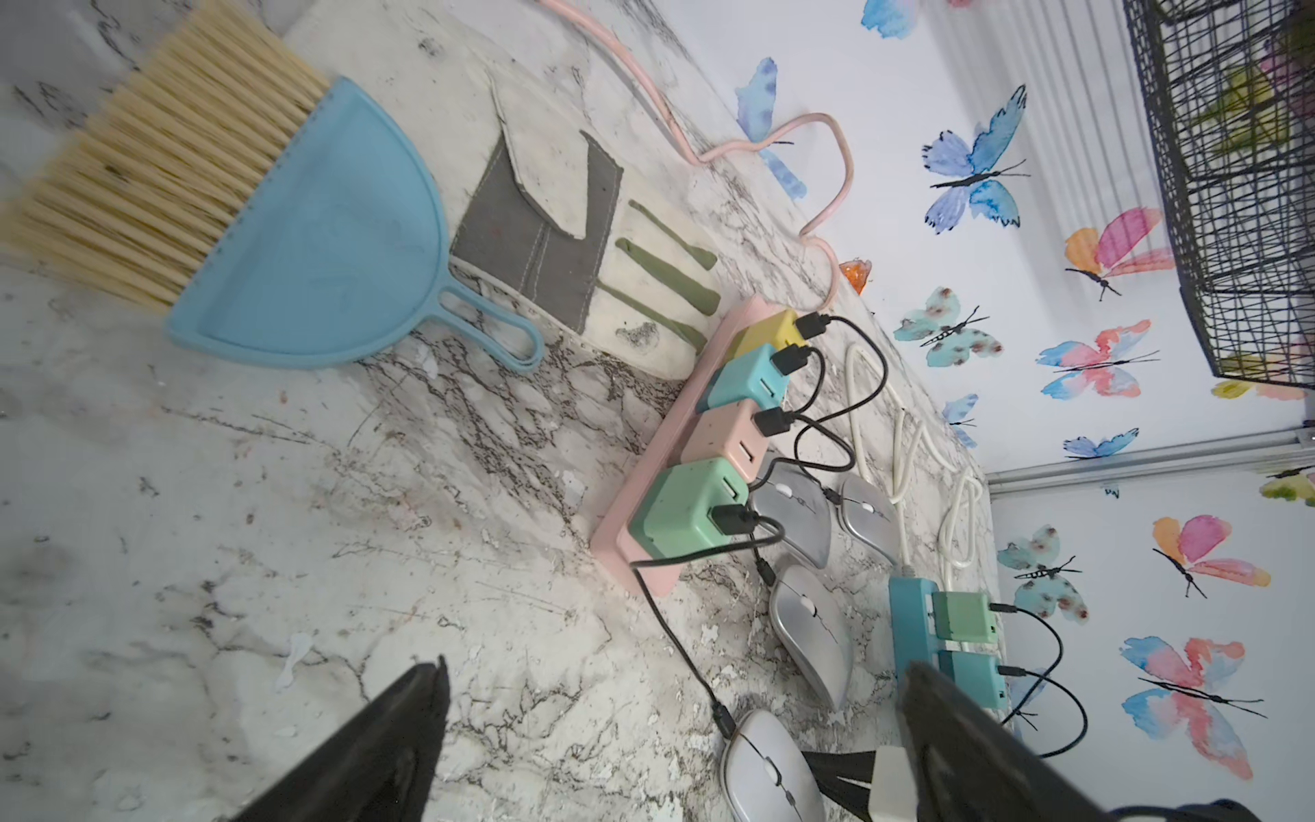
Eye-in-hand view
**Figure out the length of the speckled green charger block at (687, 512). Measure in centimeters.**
approximately 5.8 centimeters

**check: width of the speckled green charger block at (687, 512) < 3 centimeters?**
no

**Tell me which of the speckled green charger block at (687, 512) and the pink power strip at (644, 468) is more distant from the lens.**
the pink power strip

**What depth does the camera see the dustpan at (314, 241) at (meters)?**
approximately 0.174 meters

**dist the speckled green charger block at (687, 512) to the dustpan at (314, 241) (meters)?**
approximately 0.176 meters

